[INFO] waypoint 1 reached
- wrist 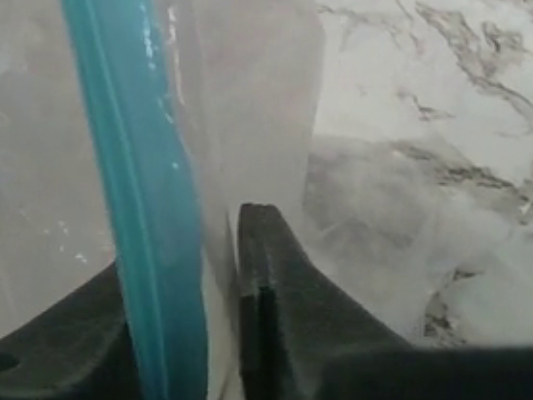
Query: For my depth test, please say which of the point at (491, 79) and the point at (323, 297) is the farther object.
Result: the point at (491, 79)
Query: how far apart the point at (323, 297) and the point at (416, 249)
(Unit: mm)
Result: about 336 mm
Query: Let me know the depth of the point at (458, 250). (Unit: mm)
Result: about 423 mm
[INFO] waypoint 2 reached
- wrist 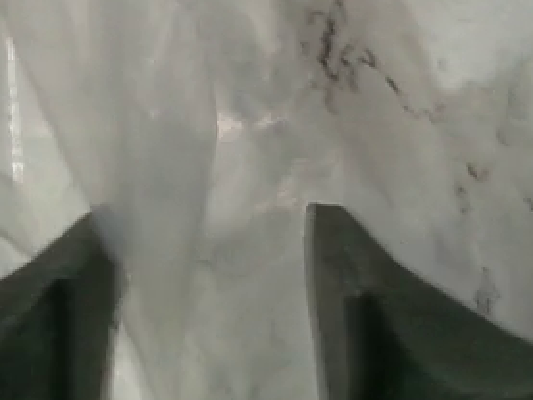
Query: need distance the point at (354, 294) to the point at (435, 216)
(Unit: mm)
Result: about 73 mm
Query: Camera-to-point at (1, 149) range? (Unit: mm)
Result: about 246 mm
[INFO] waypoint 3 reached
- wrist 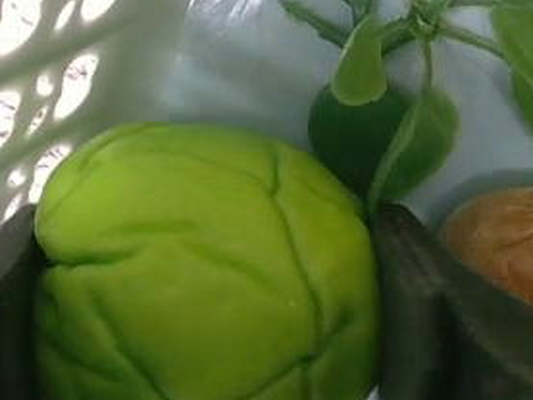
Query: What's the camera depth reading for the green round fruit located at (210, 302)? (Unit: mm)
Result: about 115 mm
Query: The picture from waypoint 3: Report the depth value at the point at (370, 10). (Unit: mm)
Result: about 144 mm
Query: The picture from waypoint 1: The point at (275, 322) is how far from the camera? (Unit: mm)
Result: about 89 mm
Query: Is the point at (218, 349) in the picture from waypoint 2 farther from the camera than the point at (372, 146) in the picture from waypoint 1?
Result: no
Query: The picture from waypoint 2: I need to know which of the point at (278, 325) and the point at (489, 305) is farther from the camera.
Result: the point at (278, 325)
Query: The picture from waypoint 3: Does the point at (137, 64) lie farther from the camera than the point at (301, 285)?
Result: yes
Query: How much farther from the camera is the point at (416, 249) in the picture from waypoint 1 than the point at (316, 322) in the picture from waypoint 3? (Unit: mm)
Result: 306 mm
